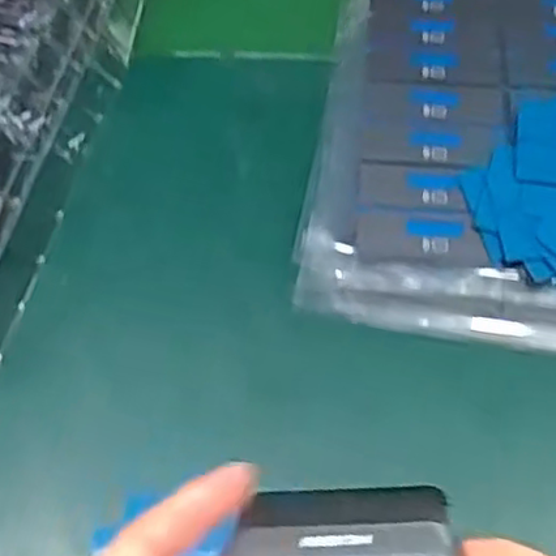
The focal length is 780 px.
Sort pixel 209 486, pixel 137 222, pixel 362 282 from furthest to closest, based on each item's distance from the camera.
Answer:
pixel 137 222, pixel 362 282, pixel 209 486

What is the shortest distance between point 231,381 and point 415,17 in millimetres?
225

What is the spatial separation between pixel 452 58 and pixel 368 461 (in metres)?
0.213

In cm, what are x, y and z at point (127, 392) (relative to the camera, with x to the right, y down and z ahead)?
(-6.3, 4.8, 35.3)

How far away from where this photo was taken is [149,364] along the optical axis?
357mm

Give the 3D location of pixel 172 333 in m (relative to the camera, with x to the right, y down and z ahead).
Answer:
(-0.046, 0.024, 0.361)

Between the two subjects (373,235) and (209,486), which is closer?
(209,486)

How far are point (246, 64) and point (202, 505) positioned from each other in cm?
26.6

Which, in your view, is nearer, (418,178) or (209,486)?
(209,486)

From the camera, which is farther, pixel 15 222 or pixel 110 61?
pixel 110 61

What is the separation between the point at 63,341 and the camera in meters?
0.368

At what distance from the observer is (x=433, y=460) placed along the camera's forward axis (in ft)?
1.079

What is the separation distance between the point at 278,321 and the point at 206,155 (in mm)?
104

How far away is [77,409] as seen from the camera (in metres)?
0.352

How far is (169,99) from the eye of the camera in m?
0.427

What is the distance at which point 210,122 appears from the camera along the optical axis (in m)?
0.419

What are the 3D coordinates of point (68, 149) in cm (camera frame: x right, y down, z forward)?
(-10.6, -6.7, 40.7)

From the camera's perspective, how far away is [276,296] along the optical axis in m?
0.362

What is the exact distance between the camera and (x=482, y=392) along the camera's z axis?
33.7cm

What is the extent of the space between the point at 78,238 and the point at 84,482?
4.55 inches

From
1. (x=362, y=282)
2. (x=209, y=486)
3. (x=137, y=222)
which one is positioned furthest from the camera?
(x=137, y=222)

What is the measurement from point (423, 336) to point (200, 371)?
0.326ft

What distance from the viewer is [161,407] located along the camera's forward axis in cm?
34.8
